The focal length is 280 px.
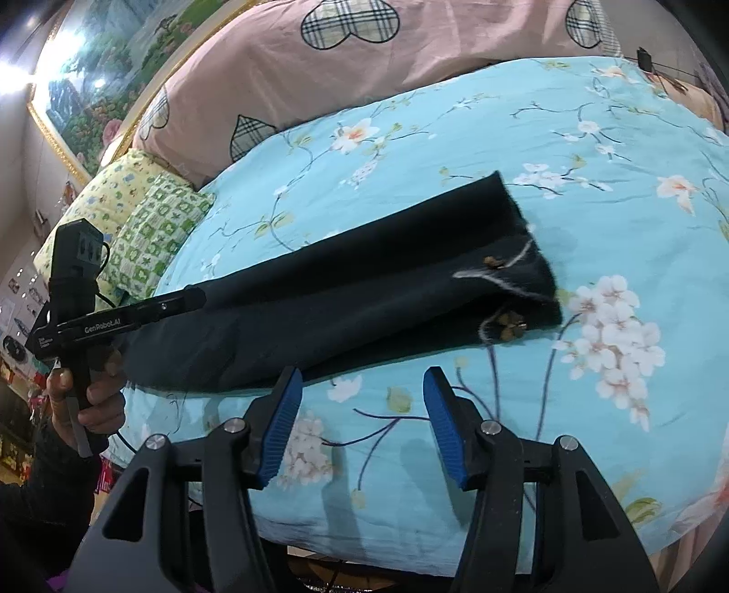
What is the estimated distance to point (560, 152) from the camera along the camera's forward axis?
20.8 centimetres

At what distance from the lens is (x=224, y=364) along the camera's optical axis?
0.26 metres

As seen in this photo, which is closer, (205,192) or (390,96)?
(390,96)

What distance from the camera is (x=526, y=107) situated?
0.28 metres

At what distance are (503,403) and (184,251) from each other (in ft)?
2.26

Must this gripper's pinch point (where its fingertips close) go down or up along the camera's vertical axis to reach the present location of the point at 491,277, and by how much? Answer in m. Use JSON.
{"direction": "up", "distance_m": 0.048}

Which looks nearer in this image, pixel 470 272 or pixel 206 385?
pixel 470 272

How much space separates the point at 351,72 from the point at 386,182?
39.2cm

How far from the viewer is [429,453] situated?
0.418 feet

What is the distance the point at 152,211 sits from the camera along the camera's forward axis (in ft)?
1.89

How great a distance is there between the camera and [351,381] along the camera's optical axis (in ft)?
0.59

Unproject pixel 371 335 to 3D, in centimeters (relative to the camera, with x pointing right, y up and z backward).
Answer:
(0.6, -2.2, -18.1)

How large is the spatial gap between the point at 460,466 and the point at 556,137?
0.34 metres

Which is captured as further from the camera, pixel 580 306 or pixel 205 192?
pixel 205 192

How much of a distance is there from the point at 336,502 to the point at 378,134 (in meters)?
0.52

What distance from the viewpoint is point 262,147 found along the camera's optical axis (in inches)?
23.56

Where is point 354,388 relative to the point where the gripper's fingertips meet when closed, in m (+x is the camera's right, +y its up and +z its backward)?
(-0.006, -0.021, -0.047)

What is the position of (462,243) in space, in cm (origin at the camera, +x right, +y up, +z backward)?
(6.9, 3.9, -18.0)

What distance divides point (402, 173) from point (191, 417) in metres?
0.38

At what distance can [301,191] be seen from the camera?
17.35 inches

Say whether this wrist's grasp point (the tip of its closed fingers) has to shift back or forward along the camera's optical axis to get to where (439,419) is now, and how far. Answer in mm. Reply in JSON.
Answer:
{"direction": "back", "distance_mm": 37}

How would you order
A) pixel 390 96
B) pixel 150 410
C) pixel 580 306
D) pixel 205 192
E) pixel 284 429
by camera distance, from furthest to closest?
pixel 205 192 > pixel 390 96 > pixel 150 410 > pixel 580 306 > pixel 284 429

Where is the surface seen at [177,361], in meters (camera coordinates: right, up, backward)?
(-0.234, -0.077, -0.297)

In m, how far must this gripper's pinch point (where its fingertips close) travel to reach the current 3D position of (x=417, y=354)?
0.05

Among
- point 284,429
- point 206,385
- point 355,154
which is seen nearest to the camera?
point 284,429

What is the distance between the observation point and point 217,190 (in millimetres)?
668

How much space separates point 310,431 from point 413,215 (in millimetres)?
164
